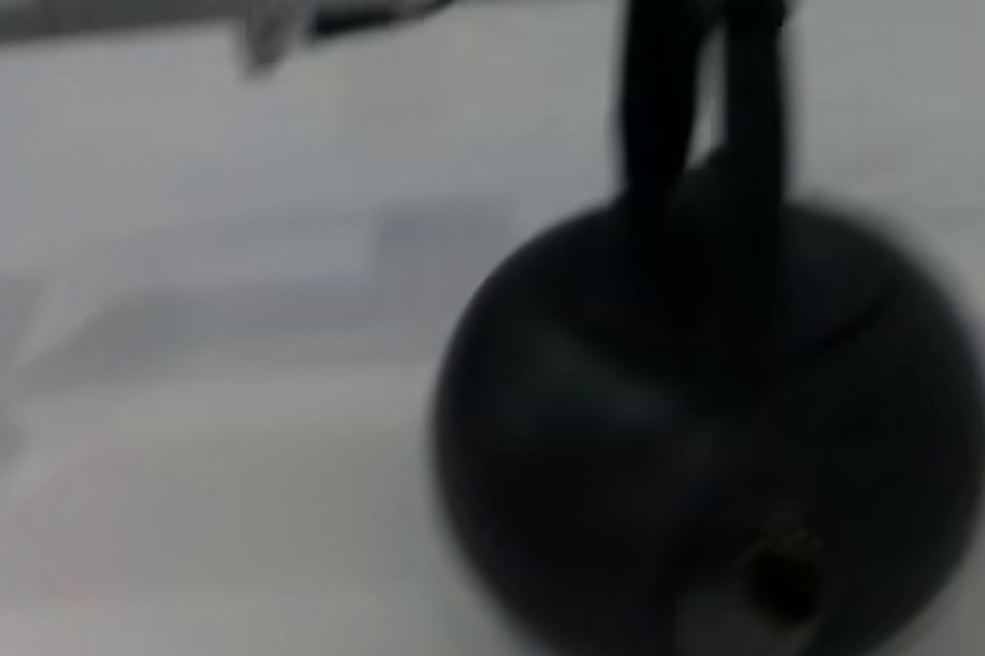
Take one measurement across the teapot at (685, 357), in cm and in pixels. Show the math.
Actual size ≈ 11.6 cm
Opposite edges: (439, 488), (897, 246)
Size in the image = sqrt((897 - 439)^2 + (488 - 246)^2) = 518 px
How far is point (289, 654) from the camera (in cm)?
33.1
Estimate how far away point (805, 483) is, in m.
0.266
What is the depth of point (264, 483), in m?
0.384
